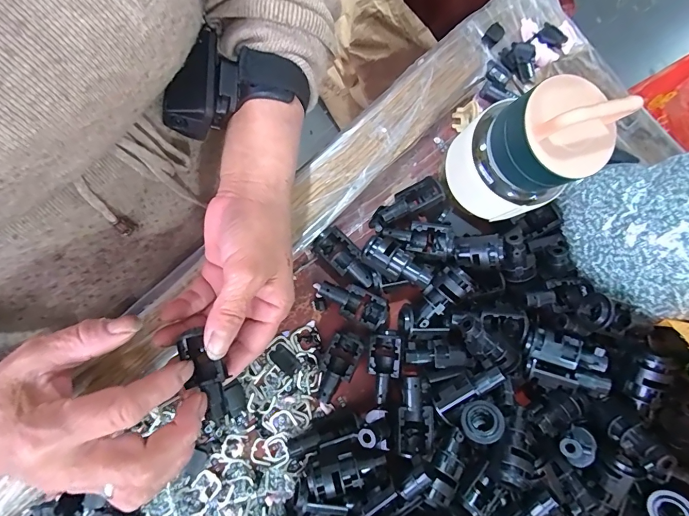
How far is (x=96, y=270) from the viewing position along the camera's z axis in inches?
10.50

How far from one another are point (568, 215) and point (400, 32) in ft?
1.329

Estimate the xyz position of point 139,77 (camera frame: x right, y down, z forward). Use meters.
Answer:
(-0.100, -0.088, 0.188)

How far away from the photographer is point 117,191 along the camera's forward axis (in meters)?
0.243

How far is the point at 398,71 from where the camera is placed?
2.095 feet

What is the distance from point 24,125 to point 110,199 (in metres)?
0.083

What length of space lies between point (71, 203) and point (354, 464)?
0.239 m

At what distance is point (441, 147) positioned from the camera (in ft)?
1.073

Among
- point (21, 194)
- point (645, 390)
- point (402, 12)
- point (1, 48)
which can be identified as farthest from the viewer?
point (402, 12)

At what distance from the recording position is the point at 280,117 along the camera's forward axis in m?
0.244

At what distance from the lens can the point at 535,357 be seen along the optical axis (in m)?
0.276

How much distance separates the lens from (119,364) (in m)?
0.264

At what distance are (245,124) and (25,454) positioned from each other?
0.204 m

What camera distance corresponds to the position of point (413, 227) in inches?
11.68

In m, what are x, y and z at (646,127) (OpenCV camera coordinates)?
(0.251, -0.109, 0.319)

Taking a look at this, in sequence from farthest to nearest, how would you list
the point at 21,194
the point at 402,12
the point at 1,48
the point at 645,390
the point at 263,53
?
the point at 402,12 → the point at 645,390 → the point at 263,53 → the point at 21,194 → the point at 1,48

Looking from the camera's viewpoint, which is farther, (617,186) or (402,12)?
(402,12)

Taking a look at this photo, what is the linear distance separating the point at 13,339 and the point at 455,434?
34.1cm

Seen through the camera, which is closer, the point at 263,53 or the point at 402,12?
the point at 263,53

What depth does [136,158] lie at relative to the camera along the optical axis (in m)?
0.238

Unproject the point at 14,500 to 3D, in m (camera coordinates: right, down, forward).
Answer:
(-0.213, 0.157, 0.249)

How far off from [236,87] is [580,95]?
0.213 metres

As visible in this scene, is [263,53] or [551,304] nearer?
[263,53]
